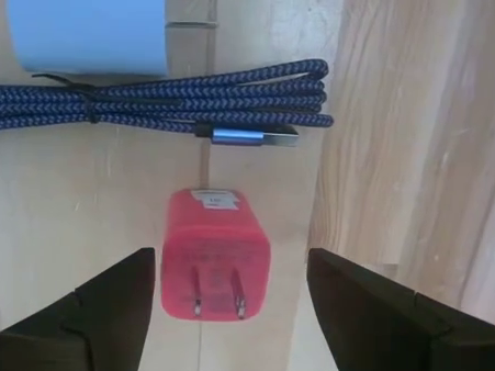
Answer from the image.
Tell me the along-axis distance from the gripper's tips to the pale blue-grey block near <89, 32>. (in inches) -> 0.5
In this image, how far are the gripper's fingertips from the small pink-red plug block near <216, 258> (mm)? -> 5
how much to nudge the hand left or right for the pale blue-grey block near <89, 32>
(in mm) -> left 41
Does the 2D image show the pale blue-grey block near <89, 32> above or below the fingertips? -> above
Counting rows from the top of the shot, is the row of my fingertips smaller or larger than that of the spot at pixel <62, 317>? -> smaller
